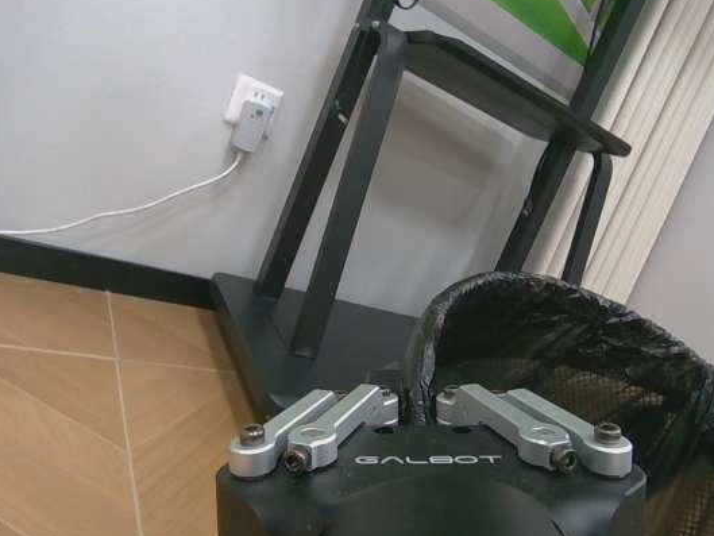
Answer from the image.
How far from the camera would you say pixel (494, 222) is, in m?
Its depth is about 1.281 metres.
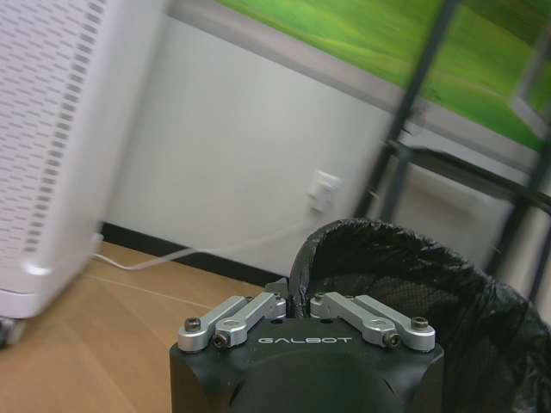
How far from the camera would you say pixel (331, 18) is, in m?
Its depth is about 1.002 metres.
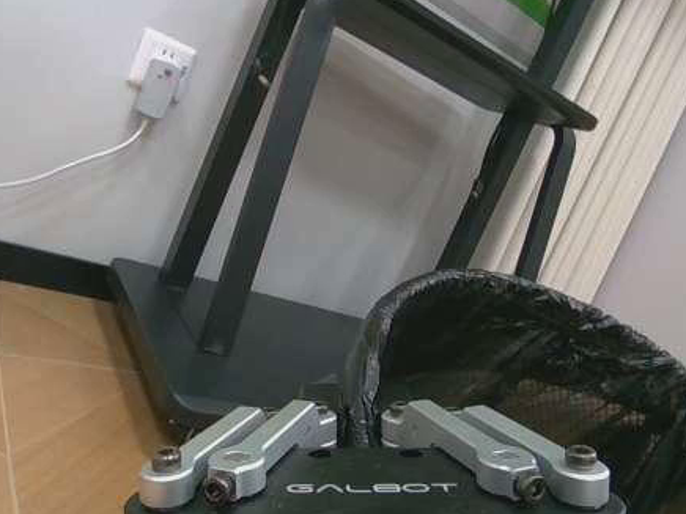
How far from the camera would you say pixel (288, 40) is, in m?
Its depth is about 0.889 metres.
